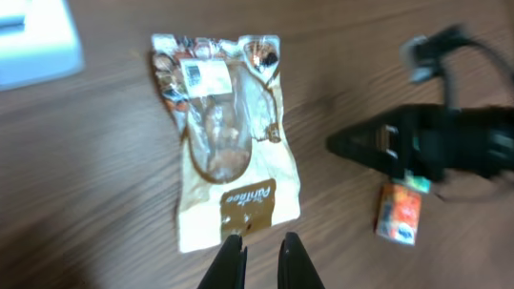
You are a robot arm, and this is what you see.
Query: the white barcode label seen at x=204, y=72 how wide
I need it in cm. Digits only.
Result: 4.8
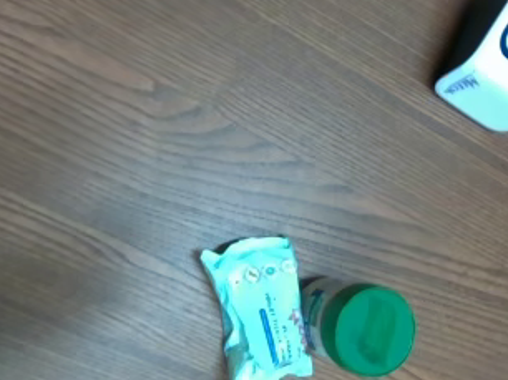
Query: the bottle seen at x=356, y=312 how wide
I need it in cm. Digits only.
Result: 8.2
